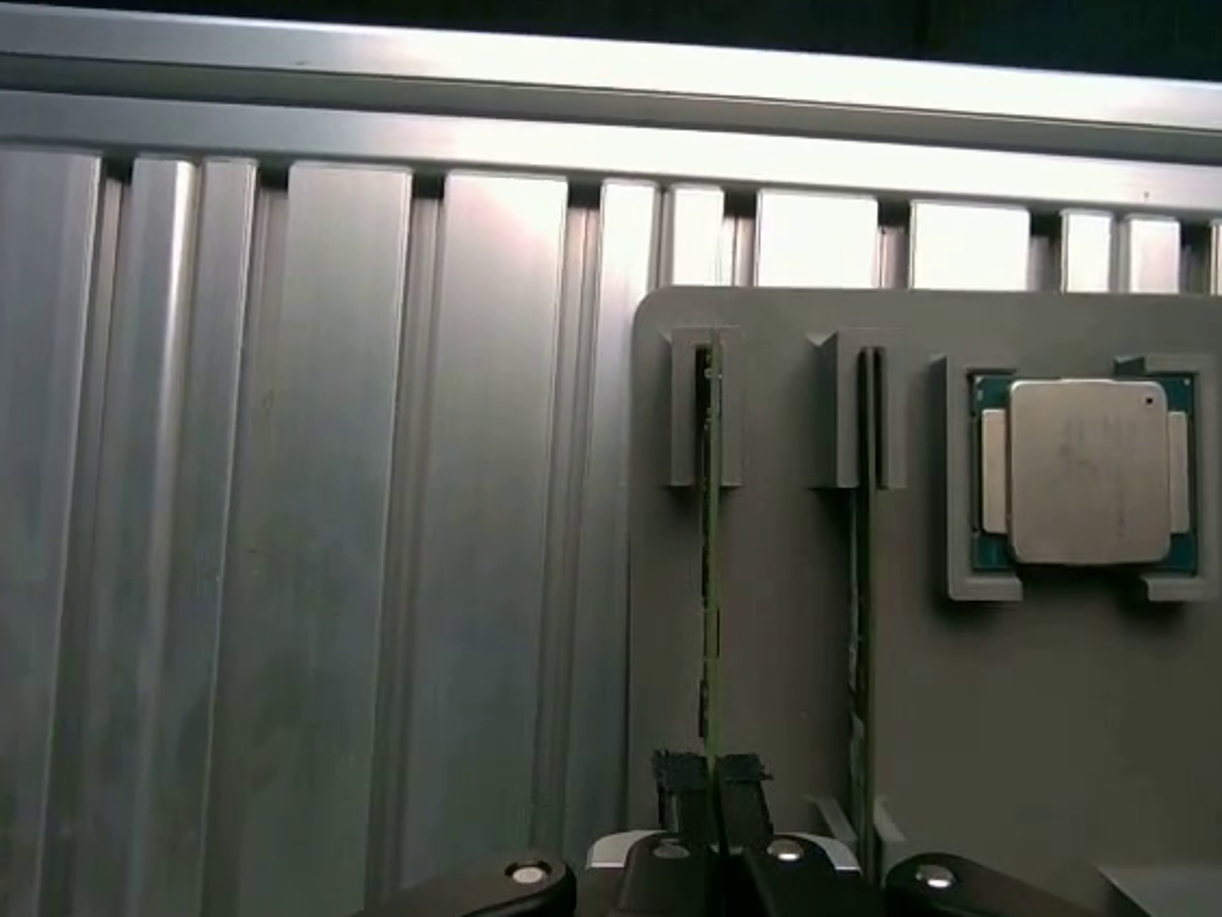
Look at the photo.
1. What depth would a depth sensor at the camera report for the square silver processor @ <1090, 441> (inches)? No need to be exact.
8 in.
2. Does the square silver processor @ <1090, 441> measure less than 0.74 in from side to side? (yes/no)
No.
